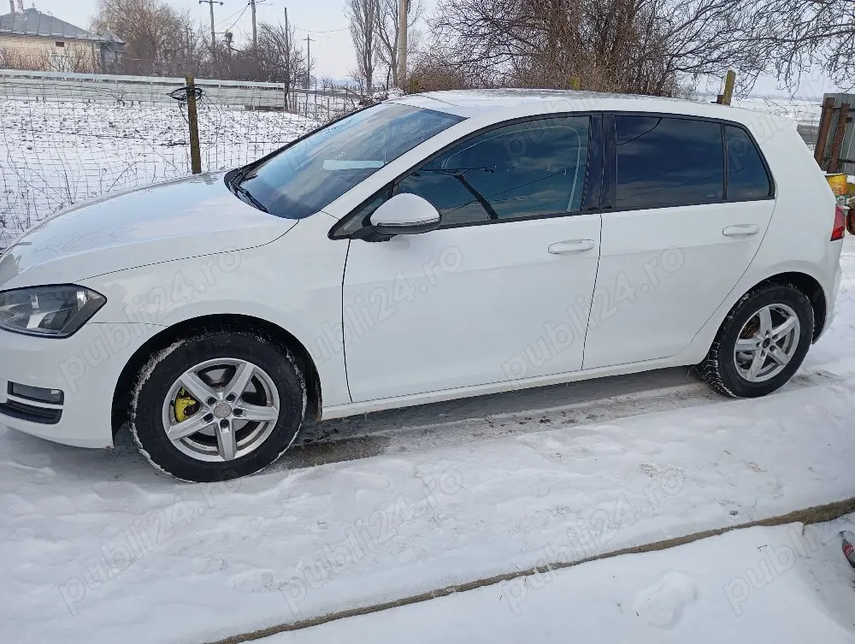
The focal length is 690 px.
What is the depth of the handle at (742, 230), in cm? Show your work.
Opposite edges: (722, 232), (758, 228)
Actual span ≈ 16.6 cm
Apparent span = sqrt((758 - 722)^2 + (232 - 228)^2) = 36 px
Depth = focal length * actual span / apparent span = 690 * 16.6 / 36 = 318.2 cm
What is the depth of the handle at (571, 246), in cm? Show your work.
Opposite edges: (547, 249), (594, 244)
Actual span ≈ 19.6 cm
Apparent span = sqrt((594 - 547)^2 + (249 - 244)^2) = 47 px
Depth = focal length * actual span / apparent span = 690 * 19.6 / 47 = 287.7 cm
